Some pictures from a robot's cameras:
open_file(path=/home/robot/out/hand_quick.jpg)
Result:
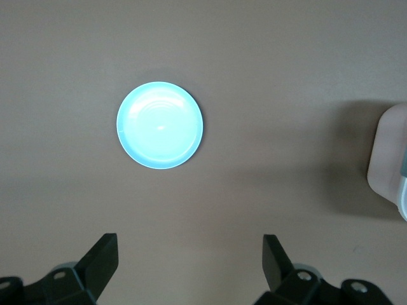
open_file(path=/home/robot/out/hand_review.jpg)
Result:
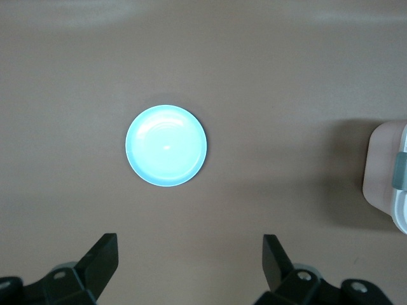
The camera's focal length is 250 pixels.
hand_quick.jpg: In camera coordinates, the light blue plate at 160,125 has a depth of 0.534 meters.
